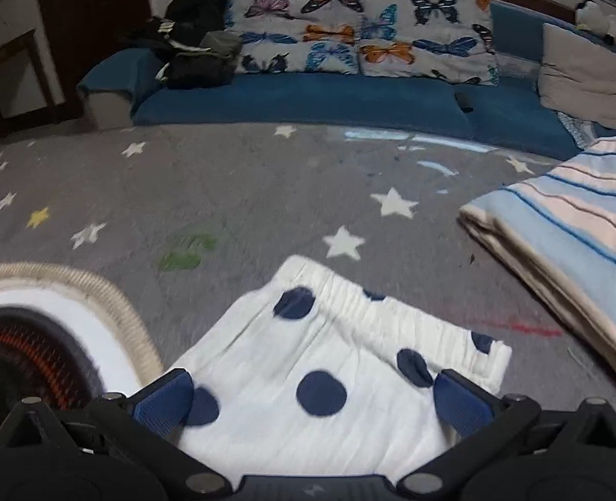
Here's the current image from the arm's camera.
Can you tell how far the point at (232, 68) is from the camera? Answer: Looks like 1.260 m.
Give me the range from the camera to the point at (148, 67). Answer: 1.121 m from the camera.
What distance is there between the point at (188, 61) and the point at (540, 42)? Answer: roughly 1.472 m
